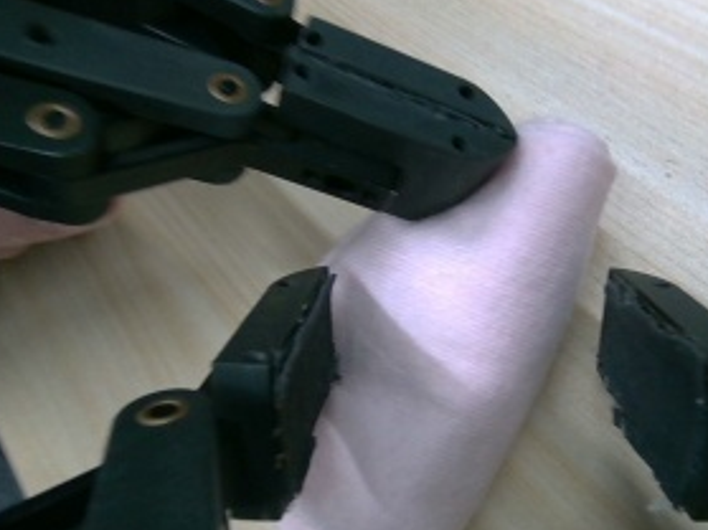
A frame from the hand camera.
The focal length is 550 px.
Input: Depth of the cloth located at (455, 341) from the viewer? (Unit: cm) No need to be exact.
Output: 9 centimeters
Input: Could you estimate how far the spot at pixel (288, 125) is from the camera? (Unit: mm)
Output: 89 millimeters
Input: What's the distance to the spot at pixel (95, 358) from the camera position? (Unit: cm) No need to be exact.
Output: 16 centimeters
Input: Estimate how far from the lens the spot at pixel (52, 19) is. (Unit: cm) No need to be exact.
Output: 8 centimeters
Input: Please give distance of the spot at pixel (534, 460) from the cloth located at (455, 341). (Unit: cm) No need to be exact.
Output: 3 centimeters
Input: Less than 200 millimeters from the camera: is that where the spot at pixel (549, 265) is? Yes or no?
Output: yes
